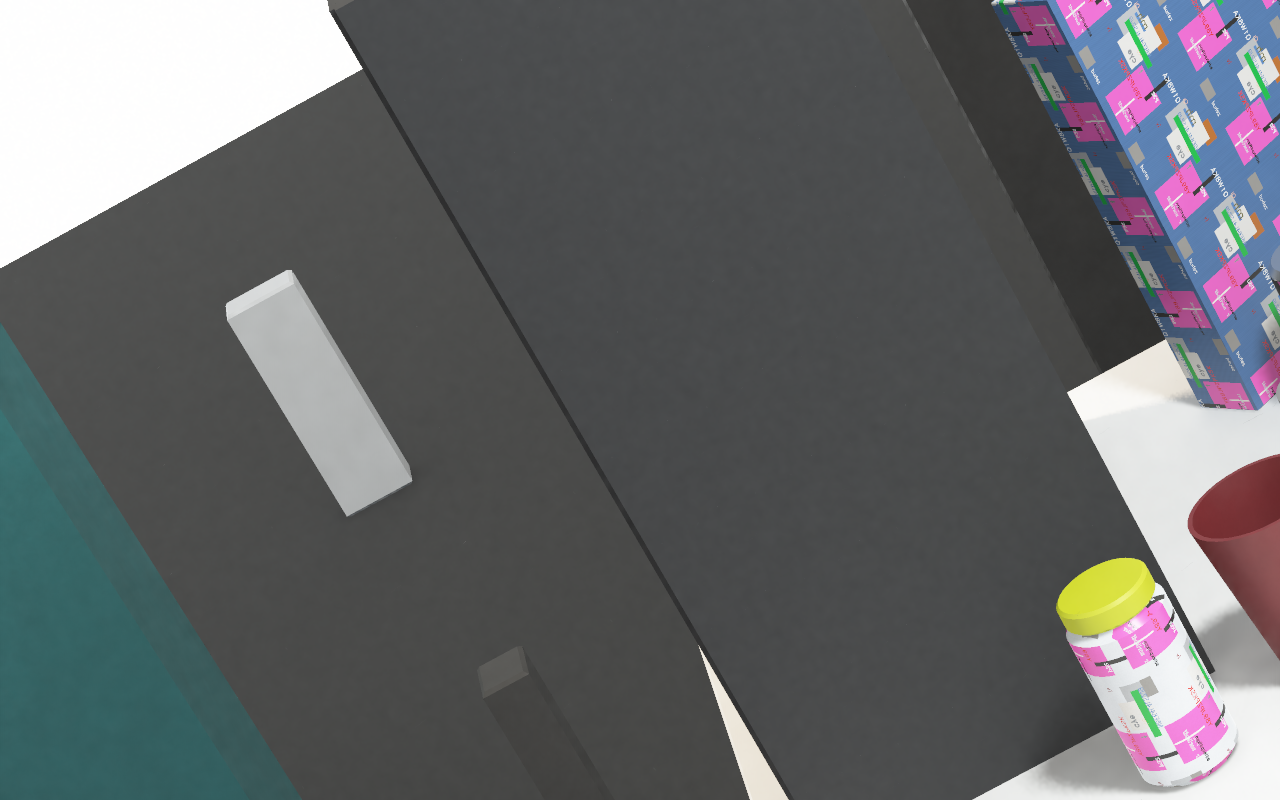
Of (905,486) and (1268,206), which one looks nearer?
(905,486)

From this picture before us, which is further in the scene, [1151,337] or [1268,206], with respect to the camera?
[1151,337]

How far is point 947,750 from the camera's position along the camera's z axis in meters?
2.673

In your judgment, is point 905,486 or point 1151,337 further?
point 1151,337

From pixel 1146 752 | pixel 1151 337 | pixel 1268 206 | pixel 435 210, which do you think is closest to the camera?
pixel 1146 752

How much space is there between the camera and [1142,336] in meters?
4.399

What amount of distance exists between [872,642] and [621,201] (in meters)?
0.310

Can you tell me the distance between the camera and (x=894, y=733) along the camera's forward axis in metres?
2.666

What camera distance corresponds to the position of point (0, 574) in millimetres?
4060

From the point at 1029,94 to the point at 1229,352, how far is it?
140.2 cm

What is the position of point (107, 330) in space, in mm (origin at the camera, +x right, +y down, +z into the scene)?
(-789, -103, 6752)

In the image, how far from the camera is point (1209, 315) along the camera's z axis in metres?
2.912

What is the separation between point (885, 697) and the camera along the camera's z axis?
265.7 cm

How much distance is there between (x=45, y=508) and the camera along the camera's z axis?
4.044 metres

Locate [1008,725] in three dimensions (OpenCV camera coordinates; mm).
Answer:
(216, 191, 2672)

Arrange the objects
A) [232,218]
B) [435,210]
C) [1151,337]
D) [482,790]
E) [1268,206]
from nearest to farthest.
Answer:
[1268,206], [1151,337], [482,790], [435,210], [232,218]

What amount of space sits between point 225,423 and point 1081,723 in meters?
3.571

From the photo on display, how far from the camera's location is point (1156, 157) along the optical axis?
9.454 ft

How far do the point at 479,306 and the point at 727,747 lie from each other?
156.7 centimetres

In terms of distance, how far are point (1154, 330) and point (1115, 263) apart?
0.081 meters

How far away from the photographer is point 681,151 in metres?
2.526

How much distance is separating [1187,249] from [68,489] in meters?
1.498

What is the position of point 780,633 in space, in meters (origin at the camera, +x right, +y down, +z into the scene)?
(0.081, 0.135, 2.635)
